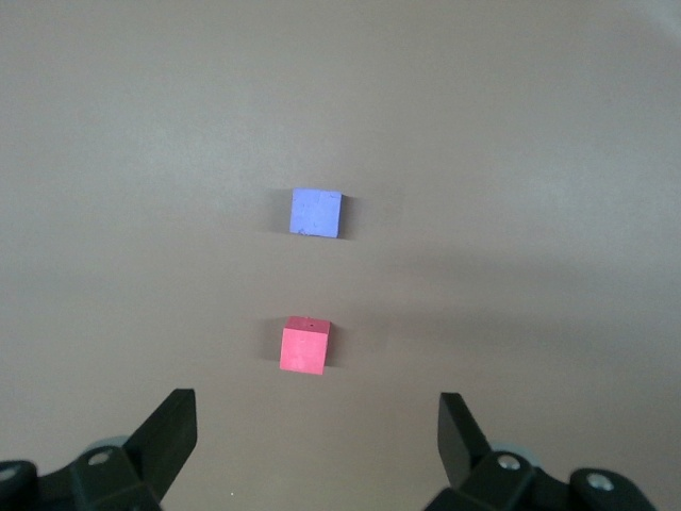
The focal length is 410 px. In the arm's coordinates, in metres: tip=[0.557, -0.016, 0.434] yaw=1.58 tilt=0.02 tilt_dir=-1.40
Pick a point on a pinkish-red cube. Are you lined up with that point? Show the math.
Pinkish-red cube: pixel (305, 334)
Where the gripper would land: (343, 275)
Error right in the image ≈ -0.051 m
Error up in the image ≈ -0.073 m
Image right, in the arm's axes = (cos(yaw), sin(yaw)) = (cos(1.58), sin(1.58)) = (-0.009, 1.000)
Image up, in the arm's axes = (-sin(yaw), cos(yaw)) = (-1.000, -0.009)
Move = error right · image right + error up · image up = -0.051 · (-0.009, 1.000) + (-0.073) · (-1.000, -0.009) = (0.073, -0.050) m
Goal = tip + move = (0.557, -0.016) + (0.073, -0.050) = (0.630, -0.066) m
Length of the move = √(0.073² + (-0.050)²) = 0.088 m
Lined up (within 0.02 m)? 0.088 ≥ 0.02, so no
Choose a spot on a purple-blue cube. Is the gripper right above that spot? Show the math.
Purple-blue cube: pixel (315, 208)
Where the gripper would land: (343, 275)
Error right in the image ≈ -0.032 m
Error up in the image ≈ 0.095 m
Image right, in the arm's axes = (cos(yaw), sin(yaw)) = (cos(1.58), sin(1.58)) = (-0.009, 1.000)
Image up, in the arm's axes = (-sin(yaw), cos(yaw)) = (-1.000, -0.009)
Move = error right · image right + error up · image up = -0.032 · (-0.009, 1.000) + 0.095 · (-1.000, -0.009) = (-0.095, -0.033) m
Goal = tip + move = (0.557, -0.016) + (-0.095, -0.033) = (0.462, -0.049) m
Length of the move = √((-0.095)² + (-0.033)²) = 0.101 m
Lined up (within 0.02 m)? 0.101 ≥ 0.02, so no
